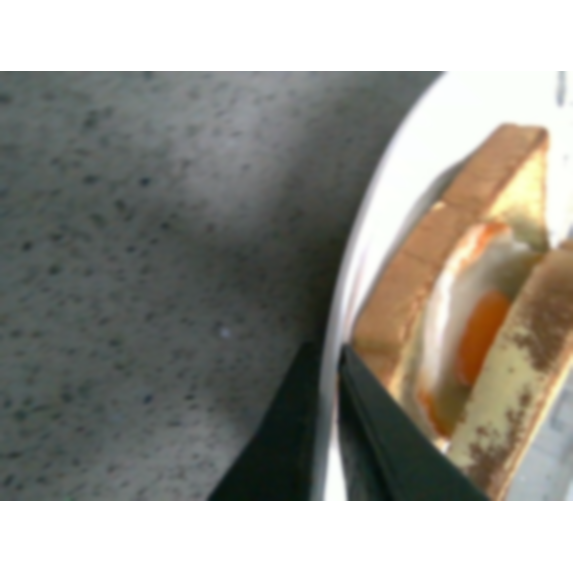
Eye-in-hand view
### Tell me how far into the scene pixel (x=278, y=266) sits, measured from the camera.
10.9 cm

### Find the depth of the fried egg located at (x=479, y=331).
12.4 cm

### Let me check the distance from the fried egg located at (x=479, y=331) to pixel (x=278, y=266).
7.5 cm

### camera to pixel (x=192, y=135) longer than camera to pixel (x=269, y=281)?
No

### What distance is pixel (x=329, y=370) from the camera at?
8.7 cm

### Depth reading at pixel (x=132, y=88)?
7.3 cm

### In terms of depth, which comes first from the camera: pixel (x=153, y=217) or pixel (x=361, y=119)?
Pixel (x=153, y=217)

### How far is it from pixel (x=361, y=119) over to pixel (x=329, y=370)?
8.2 cm

